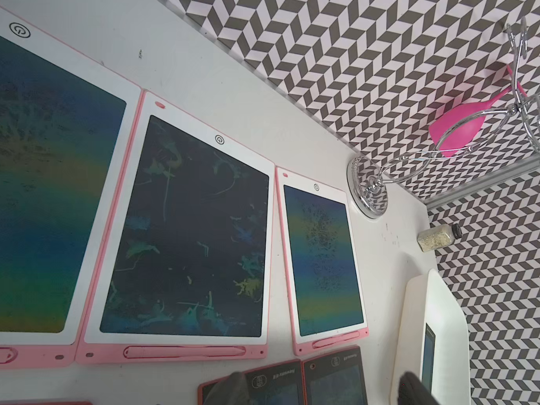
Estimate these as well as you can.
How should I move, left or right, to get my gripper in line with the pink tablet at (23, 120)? Confirmed: left.
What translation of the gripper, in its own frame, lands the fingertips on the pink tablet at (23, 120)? You'd move 25.8 cm left, 7.0 cm up and 19.8 cm forward.
